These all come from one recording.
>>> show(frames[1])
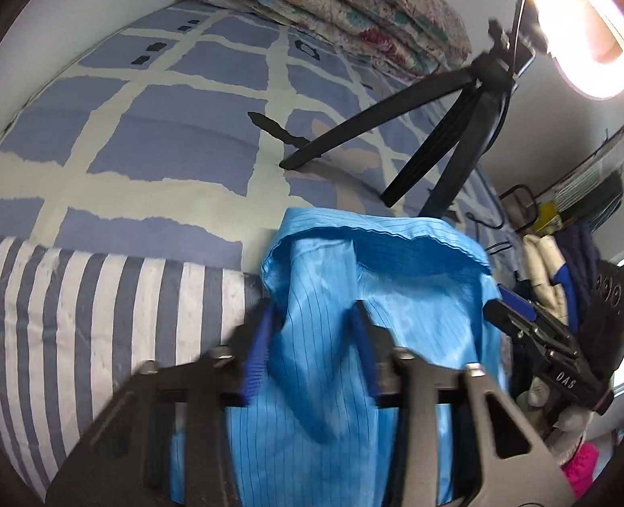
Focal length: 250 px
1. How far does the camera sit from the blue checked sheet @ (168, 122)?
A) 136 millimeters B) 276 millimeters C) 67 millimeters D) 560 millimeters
A) 136 millimeters
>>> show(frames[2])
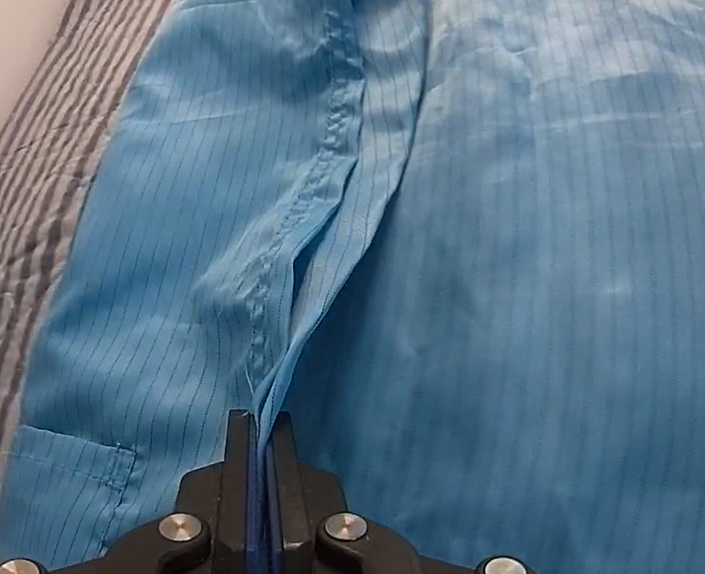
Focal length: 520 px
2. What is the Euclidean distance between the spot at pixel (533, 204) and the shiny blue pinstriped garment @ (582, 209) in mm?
13 millimeters
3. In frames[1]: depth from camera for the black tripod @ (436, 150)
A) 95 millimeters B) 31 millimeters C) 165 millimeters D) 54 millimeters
C) 165 millimeters
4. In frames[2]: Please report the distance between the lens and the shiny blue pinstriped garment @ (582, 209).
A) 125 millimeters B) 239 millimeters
A) 125 millimeters
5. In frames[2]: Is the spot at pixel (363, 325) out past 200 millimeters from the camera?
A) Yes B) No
B) No
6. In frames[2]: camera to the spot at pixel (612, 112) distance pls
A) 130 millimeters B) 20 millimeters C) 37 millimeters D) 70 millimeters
A) 130 millimeters
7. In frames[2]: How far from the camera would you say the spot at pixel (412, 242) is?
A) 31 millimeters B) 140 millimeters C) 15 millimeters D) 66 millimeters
B) 140 millimeters
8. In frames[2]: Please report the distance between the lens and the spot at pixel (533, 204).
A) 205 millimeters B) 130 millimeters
B) 130 millimeters
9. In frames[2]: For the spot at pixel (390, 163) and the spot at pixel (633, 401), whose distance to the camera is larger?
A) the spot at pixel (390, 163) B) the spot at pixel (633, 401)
A) the spot at pixel (390, 163)
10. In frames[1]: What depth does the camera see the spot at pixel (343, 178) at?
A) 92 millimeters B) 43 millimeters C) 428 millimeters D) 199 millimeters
D) 199 millimeters
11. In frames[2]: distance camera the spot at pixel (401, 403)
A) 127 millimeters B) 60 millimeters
A) 127 millimeters
